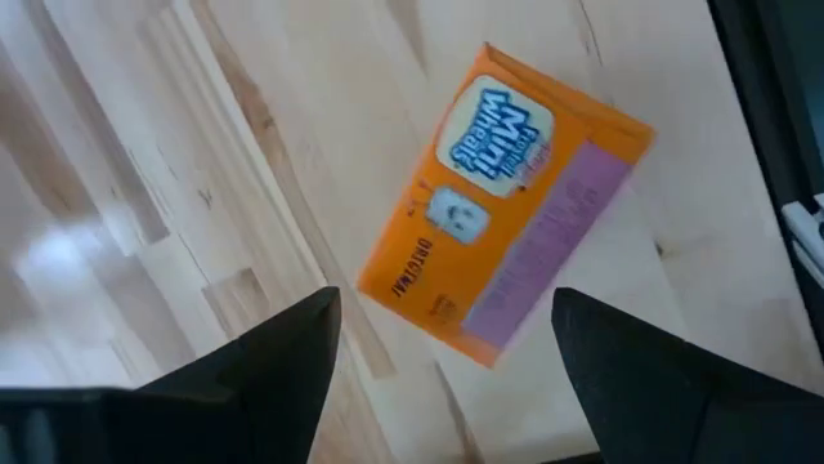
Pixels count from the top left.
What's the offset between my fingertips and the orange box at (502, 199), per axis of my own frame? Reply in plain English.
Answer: The displacement from the fingertips to the orange box at (502, 199) in the end-effector frame is 0.5 in to the right, 1.1 in up and 0.1 in forward.
